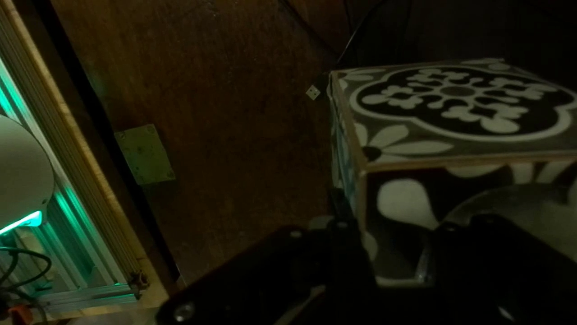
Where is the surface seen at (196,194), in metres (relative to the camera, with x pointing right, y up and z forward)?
(-0.128, -0.040, 0.448)

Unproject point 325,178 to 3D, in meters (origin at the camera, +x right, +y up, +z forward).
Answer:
(0.042, -0.016, 0.403)

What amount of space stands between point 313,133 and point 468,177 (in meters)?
0.275

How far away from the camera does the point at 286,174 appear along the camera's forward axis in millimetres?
411

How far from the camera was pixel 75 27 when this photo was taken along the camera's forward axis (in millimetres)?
381

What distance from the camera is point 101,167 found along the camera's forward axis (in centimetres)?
44.0

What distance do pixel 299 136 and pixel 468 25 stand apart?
7.88 inches

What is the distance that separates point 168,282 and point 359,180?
1.628ft

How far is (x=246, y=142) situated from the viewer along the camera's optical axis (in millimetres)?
403

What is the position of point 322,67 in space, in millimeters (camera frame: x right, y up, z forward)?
(33, 103, 352)

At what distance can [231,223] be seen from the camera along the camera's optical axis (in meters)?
0.457

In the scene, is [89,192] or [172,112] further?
[89,192]

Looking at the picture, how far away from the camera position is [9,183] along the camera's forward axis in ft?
1.261

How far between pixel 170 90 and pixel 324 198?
228mm

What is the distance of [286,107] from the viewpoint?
14.80 inches

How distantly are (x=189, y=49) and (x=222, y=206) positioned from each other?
0.667 feet

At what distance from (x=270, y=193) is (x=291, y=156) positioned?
6.0 centimetres

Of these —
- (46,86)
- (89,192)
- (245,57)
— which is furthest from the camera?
(89,192)

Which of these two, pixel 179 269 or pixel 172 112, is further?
pixel 179 269

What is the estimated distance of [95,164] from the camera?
1.434 feet

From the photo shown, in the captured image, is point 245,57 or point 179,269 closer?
point 245,57

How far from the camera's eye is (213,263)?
19.44 inches

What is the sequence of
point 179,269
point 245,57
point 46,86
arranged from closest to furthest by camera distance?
point 245,57 < point 46,86 < point 179,269
